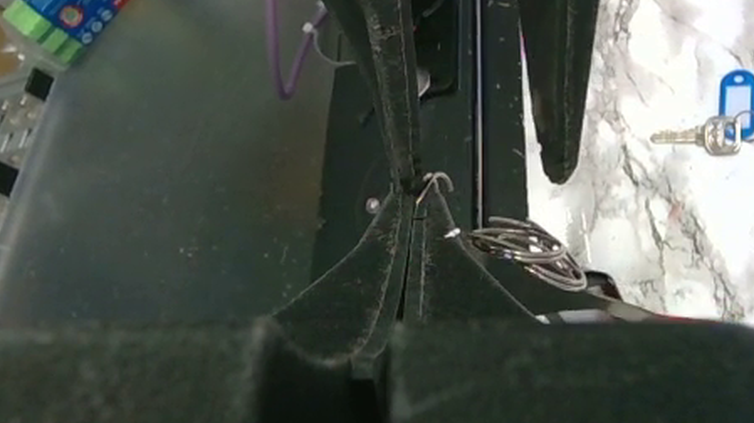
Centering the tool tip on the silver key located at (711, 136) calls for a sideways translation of 17.3cm to the right.
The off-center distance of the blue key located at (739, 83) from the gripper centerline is 19.5cm to the right.
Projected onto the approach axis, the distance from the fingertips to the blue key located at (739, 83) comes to 20.4cm.
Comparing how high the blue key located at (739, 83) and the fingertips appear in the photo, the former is higher.
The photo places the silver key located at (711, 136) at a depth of 40.7cm.
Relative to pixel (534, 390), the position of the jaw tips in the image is higher.
